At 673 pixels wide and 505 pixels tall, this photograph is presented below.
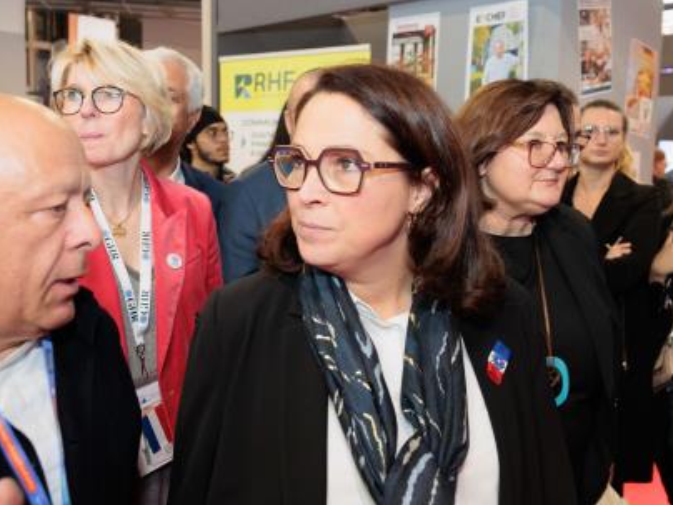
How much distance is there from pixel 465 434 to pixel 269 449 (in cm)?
36

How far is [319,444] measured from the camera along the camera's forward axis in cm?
131

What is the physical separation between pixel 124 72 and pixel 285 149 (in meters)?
0.84

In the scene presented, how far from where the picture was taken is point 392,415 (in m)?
1.35

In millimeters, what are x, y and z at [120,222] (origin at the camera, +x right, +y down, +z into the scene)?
(-601, -85, 2035)

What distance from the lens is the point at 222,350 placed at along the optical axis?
4.62 feet

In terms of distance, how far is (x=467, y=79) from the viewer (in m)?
4.27

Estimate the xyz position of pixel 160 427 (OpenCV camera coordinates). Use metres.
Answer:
(-0.46, 0.45, 1.92)

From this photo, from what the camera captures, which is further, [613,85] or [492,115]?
[613,85]

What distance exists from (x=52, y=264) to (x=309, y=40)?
18.8ft

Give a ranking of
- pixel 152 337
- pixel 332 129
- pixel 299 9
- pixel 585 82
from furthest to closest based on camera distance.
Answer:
pixel 299 9, pixel 585 82, pixel 152 337, pixel 332 129

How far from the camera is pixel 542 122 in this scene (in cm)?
206

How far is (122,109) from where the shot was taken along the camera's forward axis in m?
1.98

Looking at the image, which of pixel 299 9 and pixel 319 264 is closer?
pixel 319 264

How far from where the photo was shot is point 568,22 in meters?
3.67

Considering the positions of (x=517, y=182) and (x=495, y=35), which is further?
(x=495, y=35)

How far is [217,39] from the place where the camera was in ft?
21.1

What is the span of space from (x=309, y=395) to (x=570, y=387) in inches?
37.3

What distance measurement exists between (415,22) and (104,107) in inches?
116

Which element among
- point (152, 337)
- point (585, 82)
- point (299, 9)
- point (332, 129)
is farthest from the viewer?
point (299, 9)

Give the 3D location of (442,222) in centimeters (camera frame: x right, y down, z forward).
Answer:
(22, -6, 152)

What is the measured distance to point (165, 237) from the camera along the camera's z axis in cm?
205

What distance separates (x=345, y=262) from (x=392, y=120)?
0.92ft
